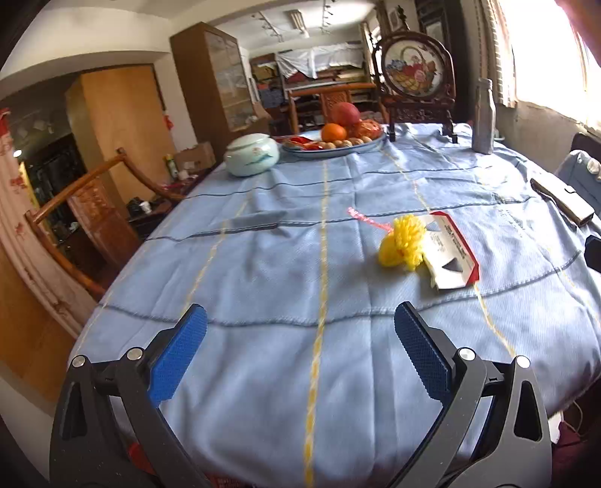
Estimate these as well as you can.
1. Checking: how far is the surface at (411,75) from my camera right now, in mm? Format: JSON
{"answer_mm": 504}
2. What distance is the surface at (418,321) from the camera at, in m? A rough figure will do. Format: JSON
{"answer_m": 0.09}
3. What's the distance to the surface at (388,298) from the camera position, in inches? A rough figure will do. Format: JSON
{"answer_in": 8}
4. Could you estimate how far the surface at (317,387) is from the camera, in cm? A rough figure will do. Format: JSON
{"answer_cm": 14}
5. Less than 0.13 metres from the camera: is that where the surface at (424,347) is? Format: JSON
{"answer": true}
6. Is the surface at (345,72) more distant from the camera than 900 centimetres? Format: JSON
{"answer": false}
